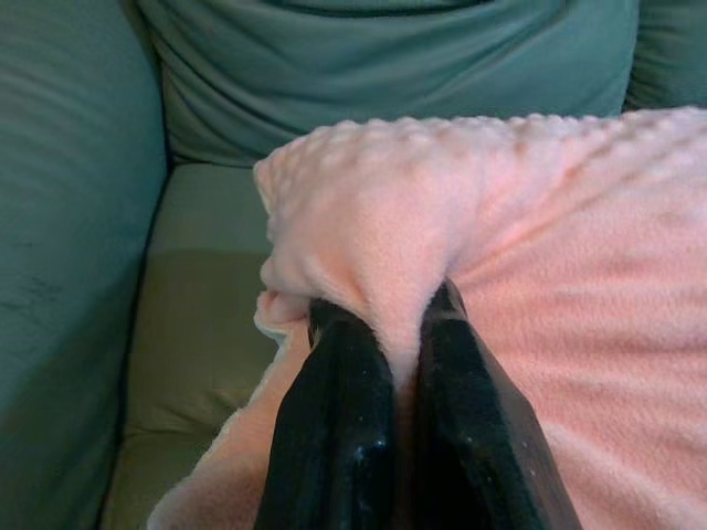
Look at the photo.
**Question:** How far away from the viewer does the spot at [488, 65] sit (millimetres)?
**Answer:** Estimated at 397 mm.

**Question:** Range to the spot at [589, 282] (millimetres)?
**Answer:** The depth is 107 mm.

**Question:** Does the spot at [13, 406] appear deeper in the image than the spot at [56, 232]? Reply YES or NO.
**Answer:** NO.

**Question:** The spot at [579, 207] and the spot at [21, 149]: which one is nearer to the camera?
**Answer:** It's the spot at [579, 207].

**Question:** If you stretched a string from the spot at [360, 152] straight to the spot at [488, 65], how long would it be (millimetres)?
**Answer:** ~342 mm

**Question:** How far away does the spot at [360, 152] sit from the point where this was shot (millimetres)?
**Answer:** Roughly 112 mm.

